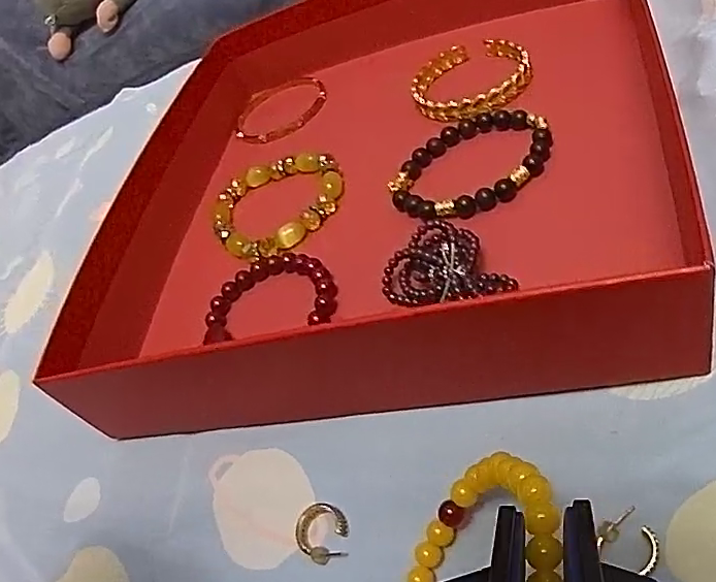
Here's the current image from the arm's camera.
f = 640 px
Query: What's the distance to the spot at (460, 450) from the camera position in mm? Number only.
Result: 183
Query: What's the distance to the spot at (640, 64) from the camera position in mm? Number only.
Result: 254
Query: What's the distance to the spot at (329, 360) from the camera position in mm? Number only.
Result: 181
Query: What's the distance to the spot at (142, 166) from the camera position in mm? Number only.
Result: 307
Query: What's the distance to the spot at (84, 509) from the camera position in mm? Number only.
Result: 252
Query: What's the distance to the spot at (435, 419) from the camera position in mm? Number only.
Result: 193
